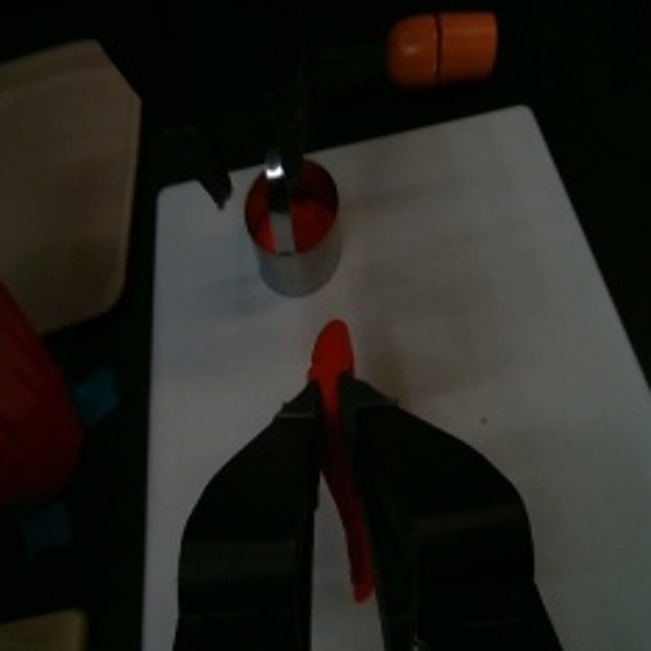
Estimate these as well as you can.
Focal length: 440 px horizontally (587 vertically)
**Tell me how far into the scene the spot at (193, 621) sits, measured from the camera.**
The camera is separated from the spot at (193, 621) by 69 millimeters.

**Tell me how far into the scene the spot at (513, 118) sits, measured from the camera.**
The camera is separated from the spot at (513, 118) by 337 millimeters.

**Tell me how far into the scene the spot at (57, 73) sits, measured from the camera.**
The camera is separated from the spot at (57, 73) by 433 millimeters.

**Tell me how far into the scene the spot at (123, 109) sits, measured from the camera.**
The camera is separated from the spot at (123, 109) by 398 millimeters.

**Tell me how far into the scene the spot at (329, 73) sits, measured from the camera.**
The camera is separated from the spot at (329, 73) by 381 millimeters.

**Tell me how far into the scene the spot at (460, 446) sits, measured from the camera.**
The camera is separated from the spot at (460, 446) by 92 millimeters.

